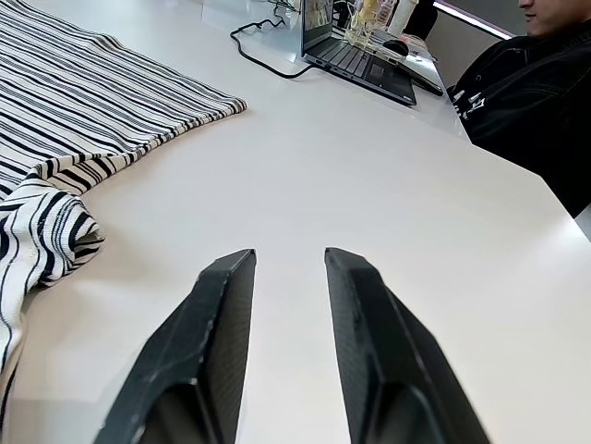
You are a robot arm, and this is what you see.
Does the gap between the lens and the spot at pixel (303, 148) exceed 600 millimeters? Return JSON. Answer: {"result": false}
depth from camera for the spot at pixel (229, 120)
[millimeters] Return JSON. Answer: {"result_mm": 300}
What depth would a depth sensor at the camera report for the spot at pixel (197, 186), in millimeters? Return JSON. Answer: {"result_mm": 215}
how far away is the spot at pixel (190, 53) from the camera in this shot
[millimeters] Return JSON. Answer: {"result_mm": 388}
